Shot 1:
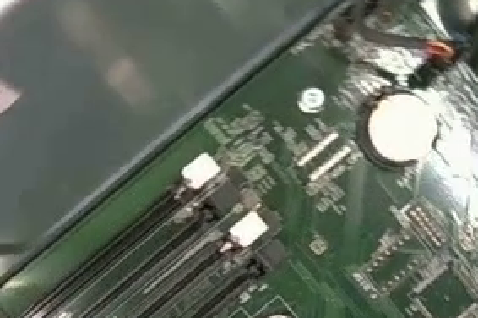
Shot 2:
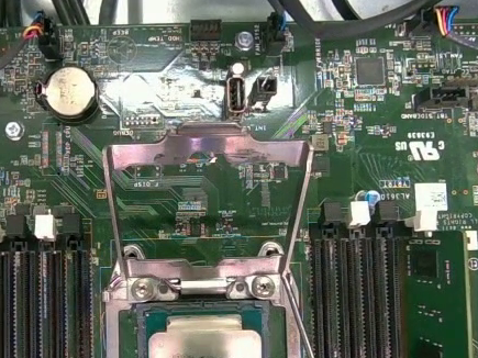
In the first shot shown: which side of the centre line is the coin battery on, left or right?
right
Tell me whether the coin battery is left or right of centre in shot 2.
left
